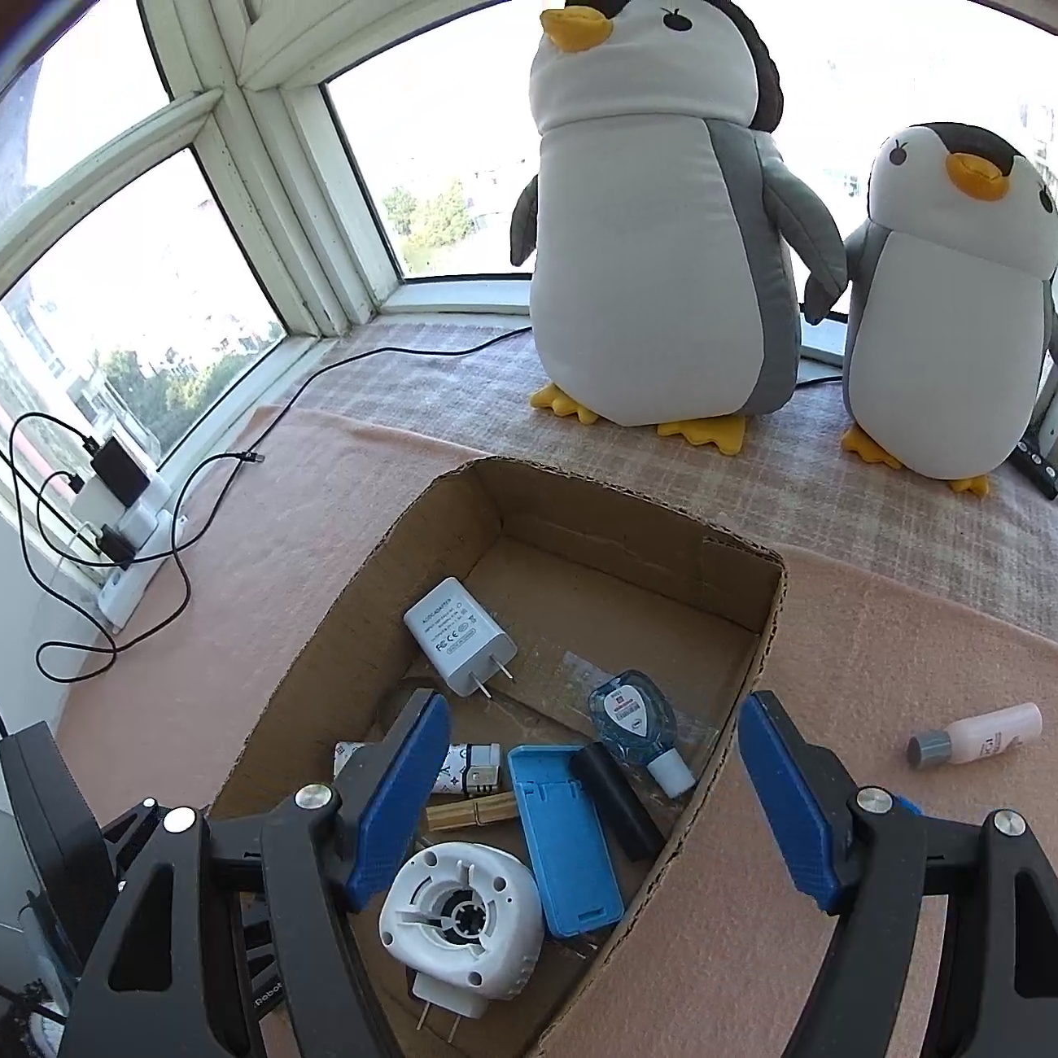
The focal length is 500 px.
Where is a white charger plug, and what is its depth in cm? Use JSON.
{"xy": [456, 636], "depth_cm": 22.2}
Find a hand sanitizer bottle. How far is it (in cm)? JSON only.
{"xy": [636, 717], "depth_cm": 19.4}
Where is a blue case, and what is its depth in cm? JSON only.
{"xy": [562, 839], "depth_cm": 17.1}
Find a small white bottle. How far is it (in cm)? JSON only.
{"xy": [977, 733], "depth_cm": 16.3}
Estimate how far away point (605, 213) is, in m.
0.215
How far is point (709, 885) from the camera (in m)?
0.173
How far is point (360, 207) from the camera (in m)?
0.406
